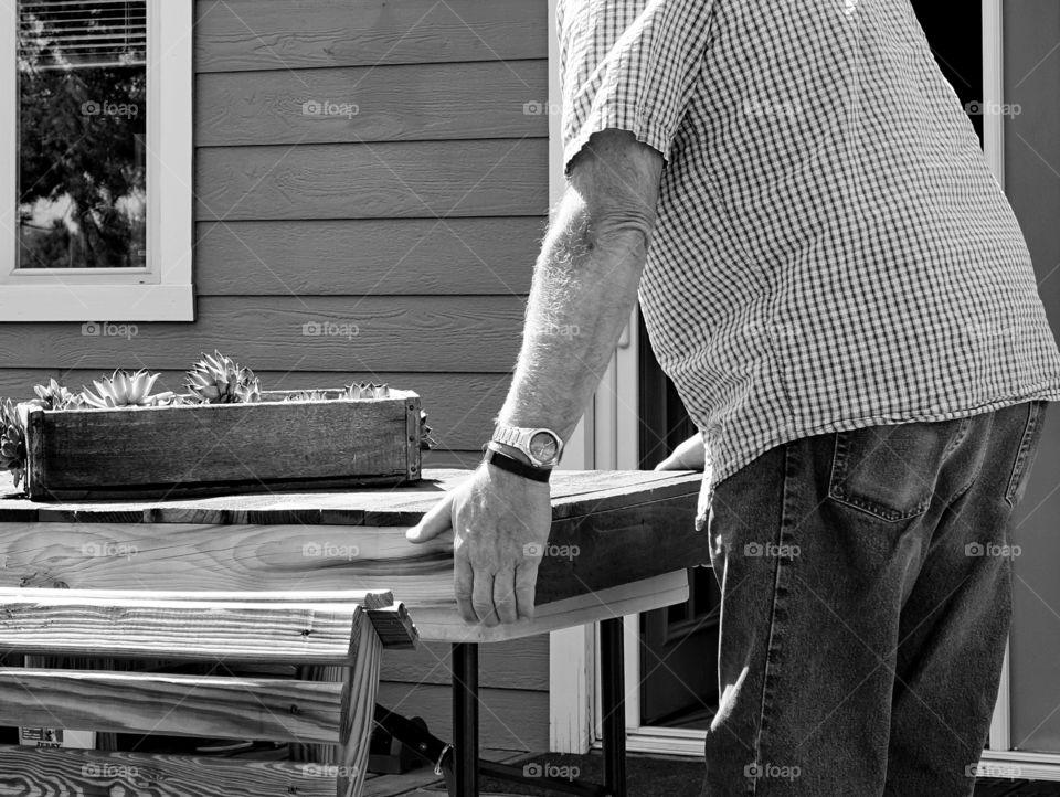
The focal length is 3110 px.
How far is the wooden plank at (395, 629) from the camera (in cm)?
313.5
